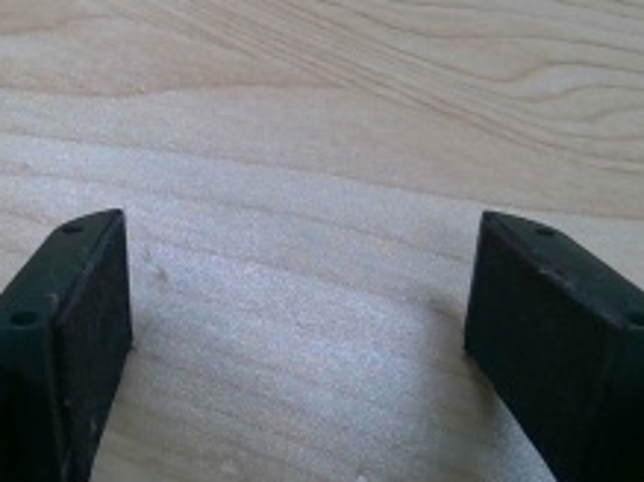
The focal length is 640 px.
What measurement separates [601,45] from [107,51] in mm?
110

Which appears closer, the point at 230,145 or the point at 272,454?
the point at 272,454

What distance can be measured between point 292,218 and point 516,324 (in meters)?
0.048

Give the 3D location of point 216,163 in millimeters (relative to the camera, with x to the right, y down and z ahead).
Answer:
(-21, -15, 124)

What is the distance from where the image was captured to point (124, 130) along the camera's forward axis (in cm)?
12.6

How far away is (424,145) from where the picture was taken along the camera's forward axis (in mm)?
132

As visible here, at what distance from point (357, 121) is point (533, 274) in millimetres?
61

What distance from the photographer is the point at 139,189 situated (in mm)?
120

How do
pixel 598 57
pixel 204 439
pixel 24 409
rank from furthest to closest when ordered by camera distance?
1. pixel 598 57
2. pixel 204 439
3. pixel 24 409

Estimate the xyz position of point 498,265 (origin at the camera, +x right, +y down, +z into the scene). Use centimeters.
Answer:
(2.4, 0.3, 9.0)

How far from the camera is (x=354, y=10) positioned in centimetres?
14.8

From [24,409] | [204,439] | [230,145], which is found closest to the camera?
[24,409]

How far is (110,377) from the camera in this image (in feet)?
0.267

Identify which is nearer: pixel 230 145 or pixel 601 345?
pixel 601 345

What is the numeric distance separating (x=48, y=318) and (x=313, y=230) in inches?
2.49

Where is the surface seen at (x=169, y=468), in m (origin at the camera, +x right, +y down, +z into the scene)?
(-0.024, 0.035, 0.097)

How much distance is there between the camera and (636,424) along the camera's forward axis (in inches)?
2.86

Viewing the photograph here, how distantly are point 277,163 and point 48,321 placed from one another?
0.070 metres

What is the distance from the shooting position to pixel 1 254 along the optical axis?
0.110 meters

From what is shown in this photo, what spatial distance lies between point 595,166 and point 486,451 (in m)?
0.063

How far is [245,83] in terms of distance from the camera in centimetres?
13.5

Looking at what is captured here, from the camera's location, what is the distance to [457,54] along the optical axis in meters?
0.145
